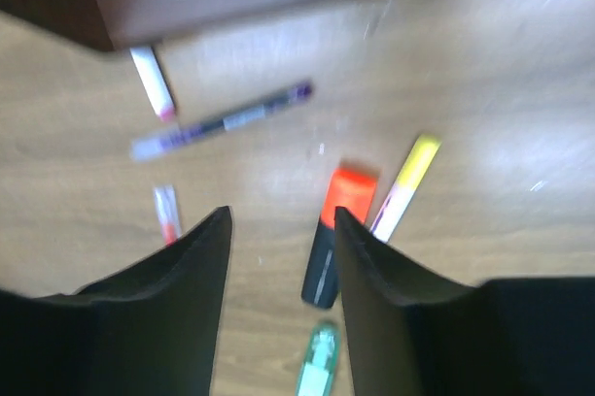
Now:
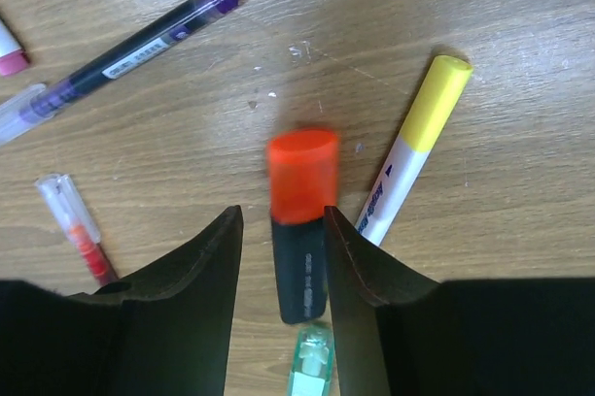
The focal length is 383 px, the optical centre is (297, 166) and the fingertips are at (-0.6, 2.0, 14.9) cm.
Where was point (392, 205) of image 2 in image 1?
[389, 226]
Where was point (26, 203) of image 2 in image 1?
[136, 206]
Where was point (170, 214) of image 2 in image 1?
[238, 224]
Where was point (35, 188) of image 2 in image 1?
[147, 196]
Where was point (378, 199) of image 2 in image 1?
[380, 221]
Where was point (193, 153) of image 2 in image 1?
[264, 183]
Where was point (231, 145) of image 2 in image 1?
[290, 179]
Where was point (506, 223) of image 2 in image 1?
[463, 249]
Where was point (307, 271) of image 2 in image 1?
[326, 266]
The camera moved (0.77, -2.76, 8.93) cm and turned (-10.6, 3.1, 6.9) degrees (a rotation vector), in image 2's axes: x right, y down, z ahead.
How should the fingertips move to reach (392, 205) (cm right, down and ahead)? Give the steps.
Same point in image 1: (389, 226)
Lens distortion: small
Corrected for the turn = (389, 226) rotated by (10.6, -3.1, -6.9) degrees = (369, 145)
Shift in y = 145 - 205 = -60 px
Pixels from centre = 145 - 166 = -21 px
Depth = (focal length * move down - pixels from centre * move ahead) / shift = (383 * (-2.76) - (-21) * 8.93) / (-60) = (-1057.08 - (-187.53)) / (-60) = -869.55 / (-60) = 14.5 cm
Right of the camera = (x - centre x) * depth / focal length = (392 - 297) * 14.5 / 383 = 3.6 cm
Down from the camera = (y - centre y) * depth / focal length = (205 - 166) * 14.5 / 383 = 1.5 cm
Offset = (right, down, depth) - fingertips = (3.6, 1.5, 14.5) - (-0.6, 2.0, 14.9) = (4.2, -0.5, -0.4) cm
Between the fingers? maybe
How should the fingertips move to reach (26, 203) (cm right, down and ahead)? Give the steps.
Same point in image 1: (136, 206)
Lens distortion: small
Corrected for the turn = (136, 206) rotated by (10.6, -3.1, -6.9) degrees = (114, 156)
Shift in x = 114 - 26 = 88 px
Pixels from centre = 114 - 297 = -183 px
Depth = (focal length * move right - pixels from centre * move ahead) / shift = (383 * 0.77 - (-183) * 8.93) / 88 = (294.91 - (-1634.19)) / 88 = 1929.1 / 88 = 21.9 cm
Right of the camera ≈ -15.7 cm
Down from the camera ≈ 2.2 cm
Offset = (right, down, depth) - fingertips = (-15.7, 2.2, 21.9) - (-0.6, 2.0, 14.9) = (-15.1, 0.2, 7.0) cm
Between the fingers? no
